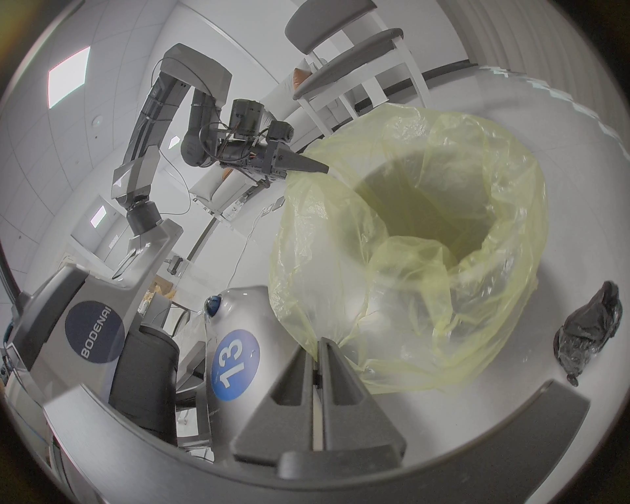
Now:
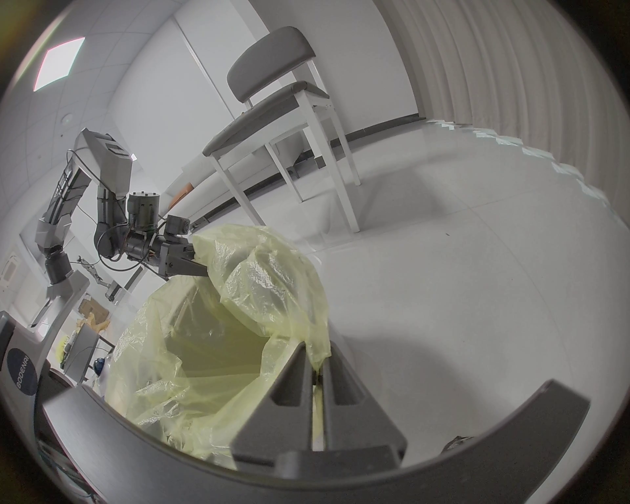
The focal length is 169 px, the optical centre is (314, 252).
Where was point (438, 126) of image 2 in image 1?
[492, 73]
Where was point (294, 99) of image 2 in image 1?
[391, 43]
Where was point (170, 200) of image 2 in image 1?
[222, 171]
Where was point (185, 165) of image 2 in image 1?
hidden
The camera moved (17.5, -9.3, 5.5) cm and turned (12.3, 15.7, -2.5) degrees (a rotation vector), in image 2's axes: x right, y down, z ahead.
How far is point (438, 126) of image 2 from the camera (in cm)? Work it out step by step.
In image 1: (492, 73)
Lens distortion: too large to triangulate
Depth by eye ≈ 107.6 cm
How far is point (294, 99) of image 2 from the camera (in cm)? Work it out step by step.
In image 1: (391, 43)
Lens distortion: too large to triangulate
Depth by eye ≈ 30.0 cm
